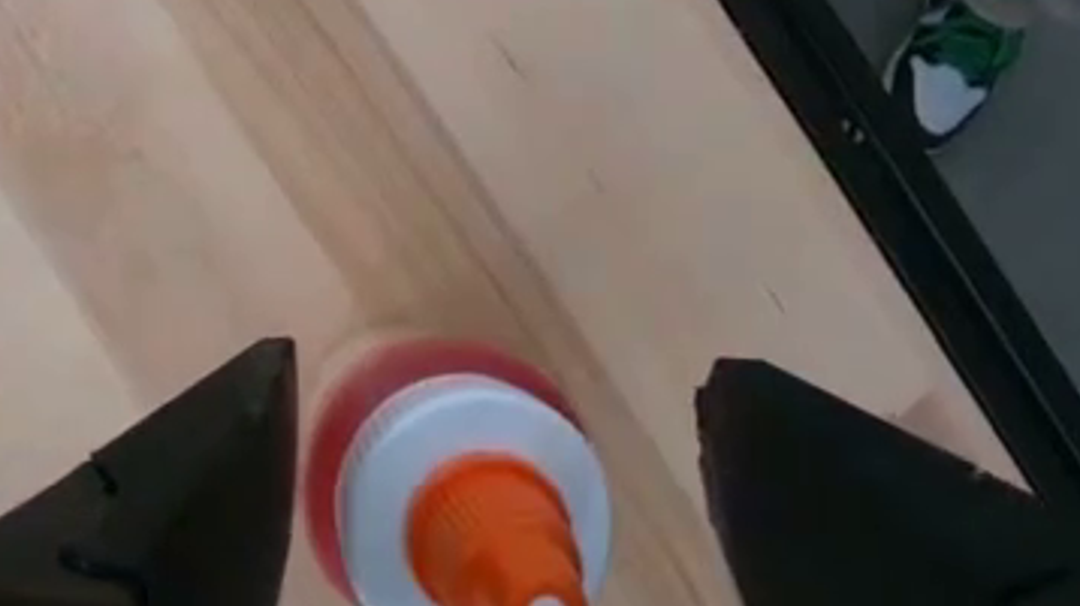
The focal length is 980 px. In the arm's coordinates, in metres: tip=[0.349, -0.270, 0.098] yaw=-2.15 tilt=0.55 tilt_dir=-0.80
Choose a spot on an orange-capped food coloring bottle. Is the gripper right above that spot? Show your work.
Orange-capped food coloring bottle: at (460, 526)
Where the gripper would land: (512, 388)
Error right in the picture ≈ -0.010 m
Error up in the picture ≈ -0.012 m
Picture right, in the arm's axes = (cos(yaw), sin(yaw)) = (cos(-2.15), sin(-2.15)) = (-0.547, -0.837)
Picture up, in the arm's axes = (-sin(yaw), cos(yaw)) = (0.837, -0.547)
Move = error right * picture right + error up * picture up = -0.010 * (-0.547, -0.837) + (-0.012) * (0.837, -0.547) = (-0.005, 0.015) m
Target = tip + move = (0.349, -0.270) + (-0.005, 0.015) = (0.344, -0.255) m
Length of the move = sqrt((-0.005)^2 + 0.015^2) = 0.016 m
Lined up (within 0.02 m)? 0.016 < 0.02, so yes
